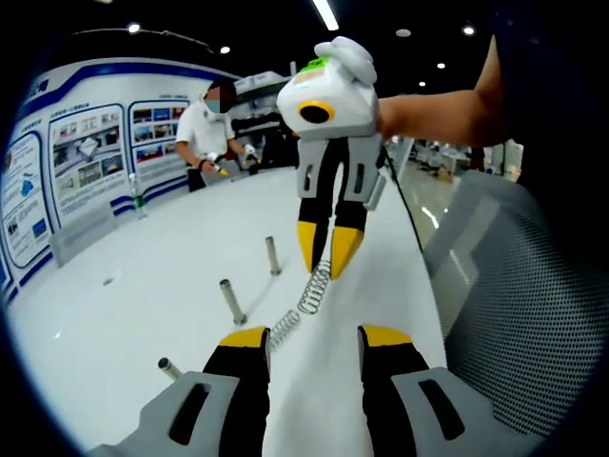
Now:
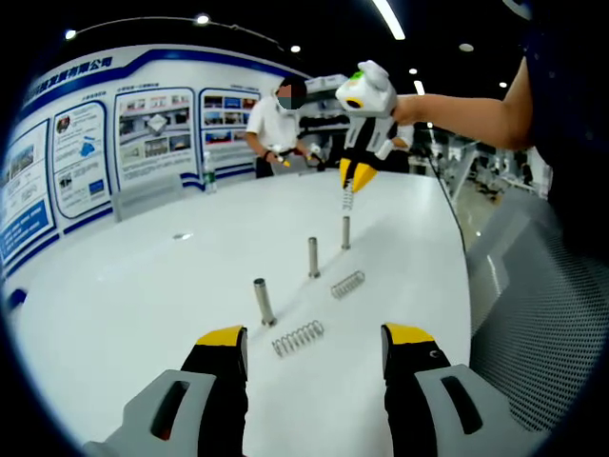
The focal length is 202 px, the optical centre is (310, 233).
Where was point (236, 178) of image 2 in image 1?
[169, 195]
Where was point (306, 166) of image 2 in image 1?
[239, 170]
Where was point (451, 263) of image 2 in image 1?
[408, 265]
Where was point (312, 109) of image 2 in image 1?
[243, 111]
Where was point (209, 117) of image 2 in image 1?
[139, 133]
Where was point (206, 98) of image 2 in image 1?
[136, 113]
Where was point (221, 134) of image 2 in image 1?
[152, 150]
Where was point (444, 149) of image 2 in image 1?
hidden
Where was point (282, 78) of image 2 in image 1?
[210, 82]
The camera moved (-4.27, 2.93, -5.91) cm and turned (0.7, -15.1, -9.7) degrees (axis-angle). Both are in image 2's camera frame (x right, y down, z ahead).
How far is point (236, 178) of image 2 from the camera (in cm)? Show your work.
In image 1: (169, 195)
Lens distortion: too large to triangulate
Estimated depth ≈ 242.7 cm
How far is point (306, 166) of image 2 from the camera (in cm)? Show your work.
In image 1: (239, 170)
Lens distortion: small
With the camera's turn undone = (239, 170) rotated by (-0.7, 15.1, 9.7) degrees = (305, 170)
Parallax in y = 170 - 166 = 4 px, too small to triangulate
Estimated depth ≈ 176.6 cm
